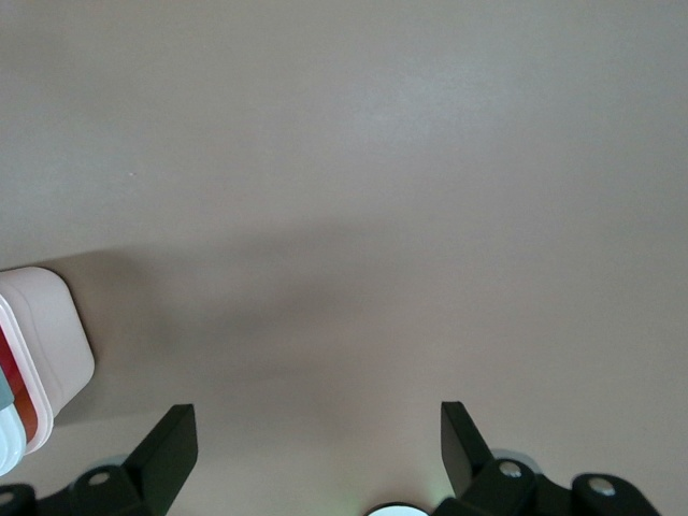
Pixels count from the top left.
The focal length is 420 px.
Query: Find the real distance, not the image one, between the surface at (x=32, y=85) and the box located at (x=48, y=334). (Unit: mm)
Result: 328
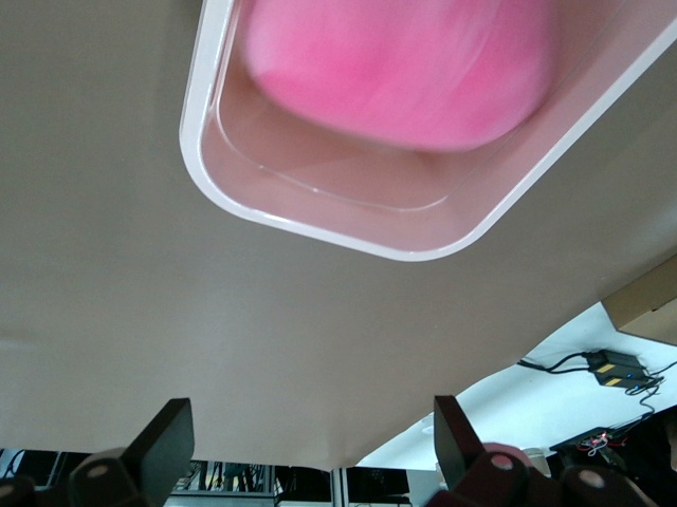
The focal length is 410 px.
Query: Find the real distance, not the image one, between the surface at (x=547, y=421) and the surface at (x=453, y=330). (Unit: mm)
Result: 618
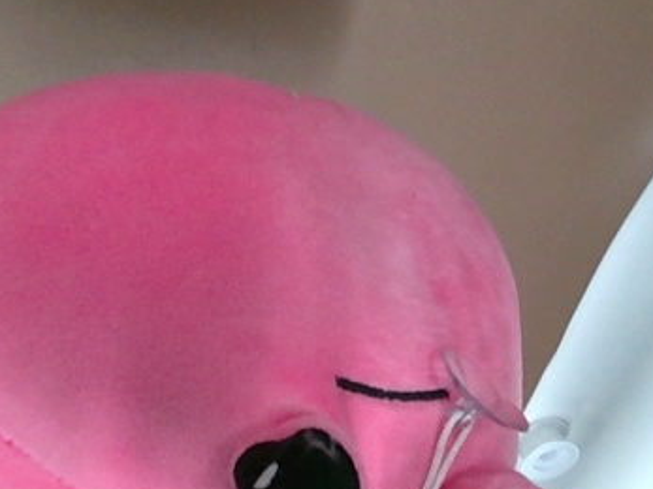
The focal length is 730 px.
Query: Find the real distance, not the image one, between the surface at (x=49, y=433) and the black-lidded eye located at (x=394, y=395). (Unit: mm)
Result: 70
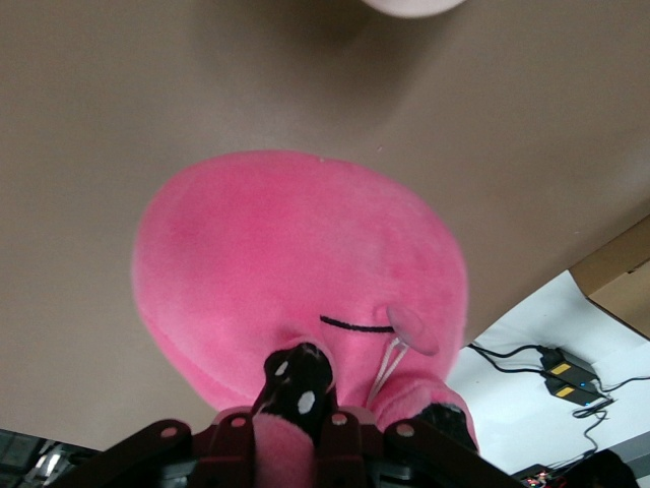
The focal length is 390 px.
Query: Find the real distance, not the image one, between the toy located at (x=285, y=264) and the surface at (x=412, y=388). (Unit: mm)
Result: 80
